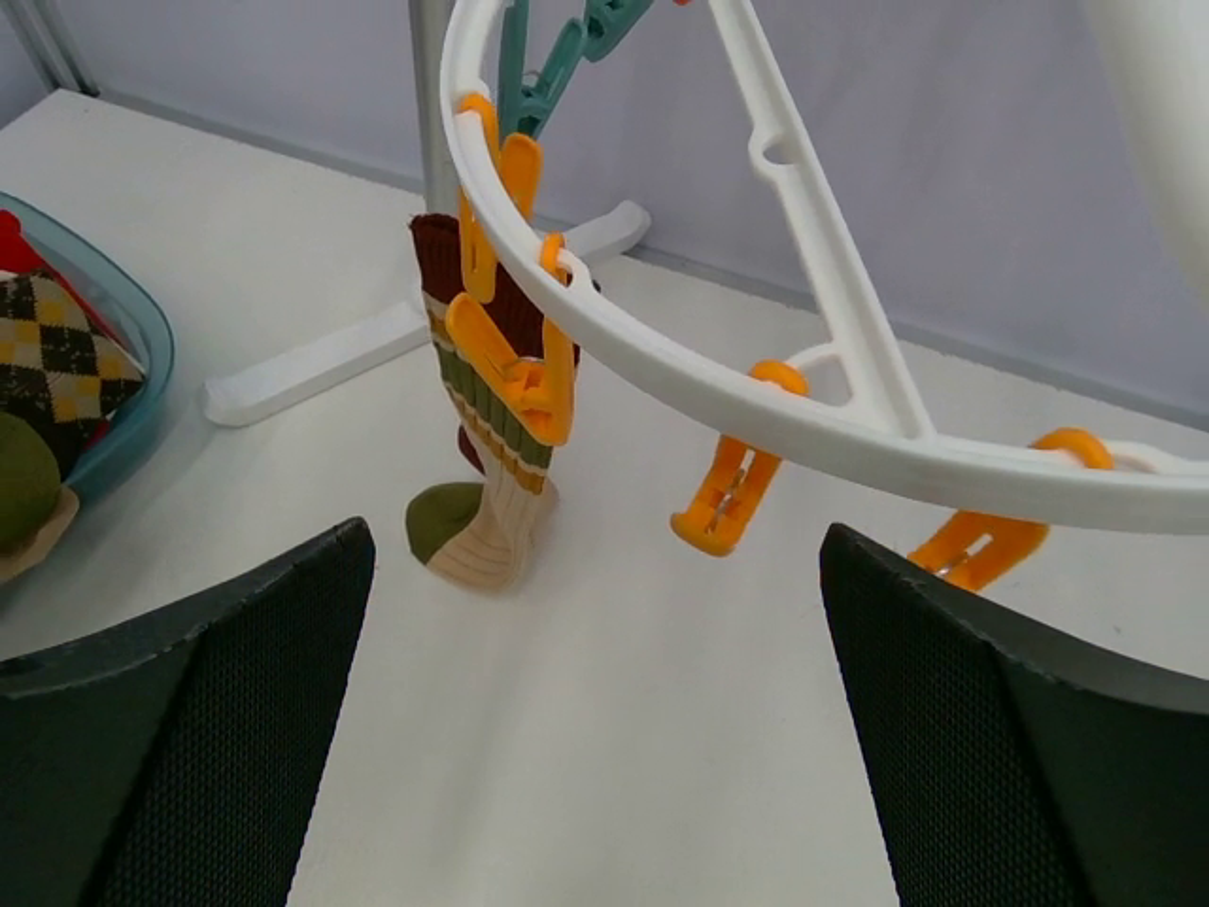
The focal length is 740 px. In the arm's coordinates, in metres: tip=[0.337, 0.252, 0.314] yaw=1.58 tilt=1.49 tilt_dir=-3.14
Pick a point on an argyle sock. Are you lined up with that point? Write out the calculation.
Argyle sock: at (473, 530)
Going straight down, the gripper lands at: (564, 808)
Error right in the picture ≈ -0.062 m
Error up in the picture ≈ 0.154 m
Picture right, in the arm's axes = (cos(yaw), sin(yaw)) = (cos(1.58), sin(1.58)) = (-0.009, 1.000)
Picture up, in the arm's axes = (-sin(yaw), cos(yaw)) = (-1.000, -0.009)
Move = error right · picture right + error up · picture up = -0.062 · (-0.009, 1.000) + 0.154 · (-1.000, -0.009) = (-0.153, -0.063) m
New position = tip + move = (0.337, 0.252) + (-0.153, -0.063) = (0.184, 0.189) m
Length of the move = √((-0.153)² + (-0.063)²) = 0.165 m
Lined up (within 0.02 m)? 0.165 ≥ 0.02, so no
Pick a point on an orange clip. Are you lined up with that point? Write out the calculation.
Orange clip: at (1022, 539)
Going straight down, the gripper lands at: (564, 808)
Error right in the picture ≈ 0.081 m
Error up in the picture ≈ -0.005 m, ignoring height (the point only appears above the landing spot because of the viewpoint)
Picture right, in the arm's axes = (cos(yaw), sin(yaw)) = (cos(1.58), sin(1.58)) = (-0.009, 1.000)
Picture up, in the arm's axes = (-sin(yaw), cos(yaw)) = (-1.000, -0.009)
Move = error right · picture right + error up · picture up = 0.081 · (-0.009, 1.000) + (-0.005) · (-1.000, -0.009) = (0.004, 0.081) m
New position = tip + move = (0.337, 0.252) + (0.004, 0.081) = (0.341, 0.333) m
Length of the move = √(0.004² + 0.081²) = 0.081 m
Lined up (within 0.02 m)? 0.081 ≥ 0.02, so no
